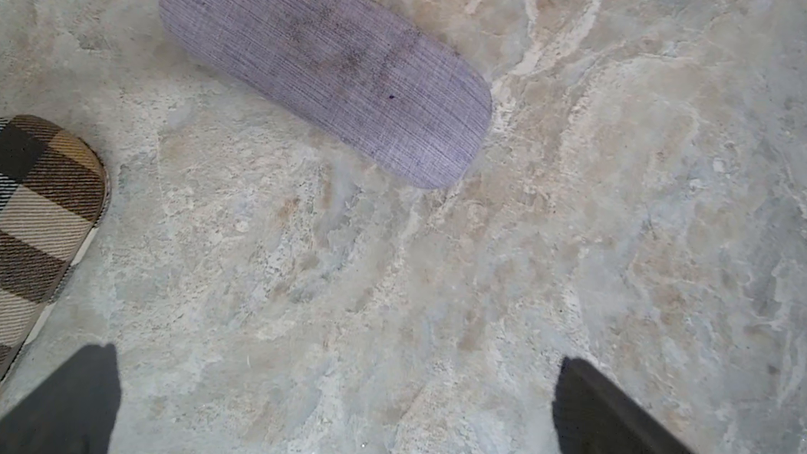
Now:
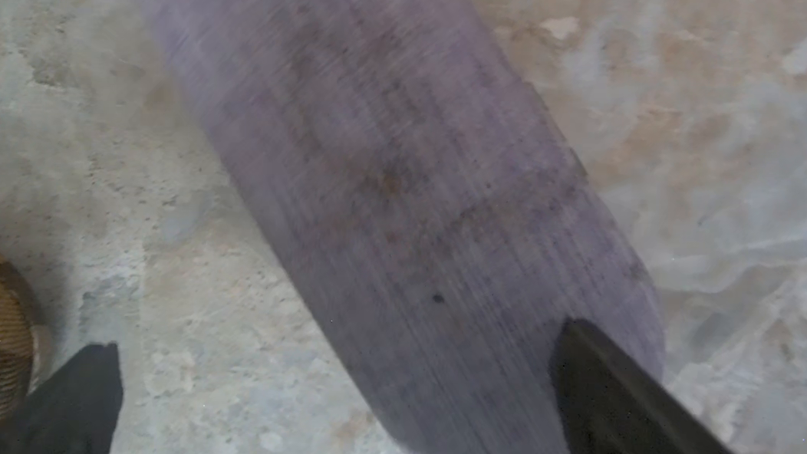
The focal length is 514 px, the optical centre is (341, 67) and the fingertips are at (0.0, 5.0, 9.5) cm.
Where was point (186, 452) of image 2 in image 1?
[191, 243]
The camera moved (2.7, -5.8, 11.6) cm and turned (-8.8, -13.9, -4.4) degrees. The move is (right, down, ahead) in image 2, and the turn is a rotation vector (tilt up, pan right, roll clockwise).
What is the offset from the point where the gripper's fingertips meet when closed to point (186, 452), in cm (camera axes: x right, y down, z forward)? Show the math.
In image 1: (191, 243)
Lens distortion: small
Corrected for the turn = (191, 243) rotated by (8.8, 13.9, 4.4) degrees = (314, 147)
Shift in y = 147 - 452 = -305 px
Pixels from centre = 147 - 67 = 80 px
Depth = (focal length × move down - pixels from centre × move ahead) / shift = (514 × (-5.8) - 80 × 11.6) / (-305) = (-2981.2 - 928) / (-305) = -3909.2 / (-305) = 12.8 cm
Right of the camera ≈ -3.8 cm
Down from the camera ≈ 8.9 cm
Offset = (right, down, depth) - fingertips = (-3.8, 8.9, 12.8) - (0.0, 5.0, 9.5) = (-3.8, 3.9, 3.3) cm
If I closed now, would that point be between the fingertips? no
